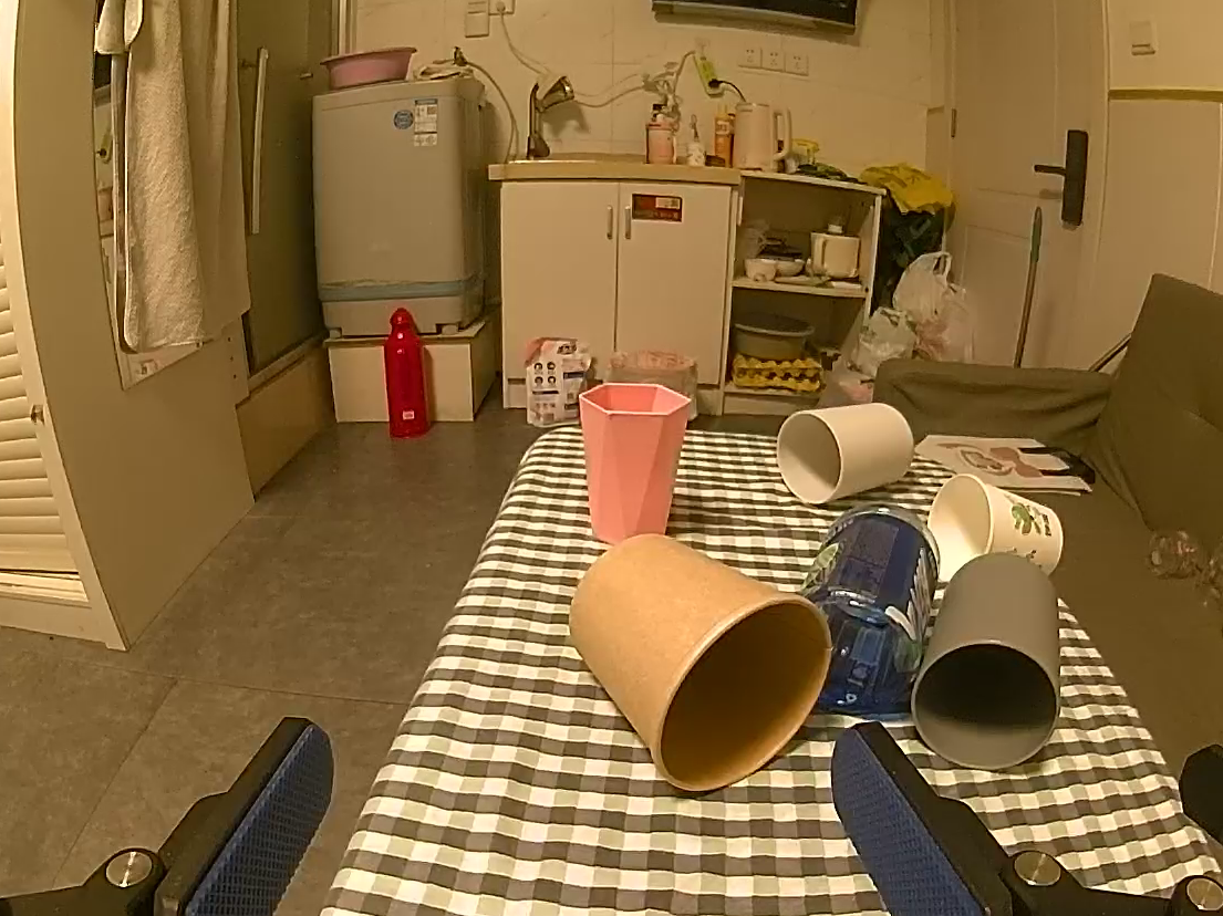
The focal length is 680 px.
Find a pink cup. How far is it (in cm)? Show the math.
Position in the image: (633, 426)
Edges: (586, 466), (678, 457)
Size in the image = √((678 − 586)² + (466 − 457)²) = 92 px
Actual size ≈ 5.7 cm
Depth = focal length × actual size ÷ size in the image = 680 × 5.7 ÷ 92 = 42.1 cm
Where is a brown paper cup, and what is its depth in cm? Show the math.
Position in the image: (725, 690)
Edges: (634, 536), (779, 750)
Size in the image = √((779 − 634)² + (750 − 536)²) = 258 px
Actual size ≈ 11.5 cm
Depth = focal length × actual size ÷ size in the image = 680 × 11.5 ÷ 258 = 30.3 cm
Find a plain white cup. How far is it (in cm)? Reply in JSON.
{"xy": [848, 450], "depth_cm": 46.8}
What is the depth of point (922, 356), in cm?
190.9
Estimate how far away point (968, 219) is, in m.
1.78
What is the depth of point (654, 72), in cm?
194.7
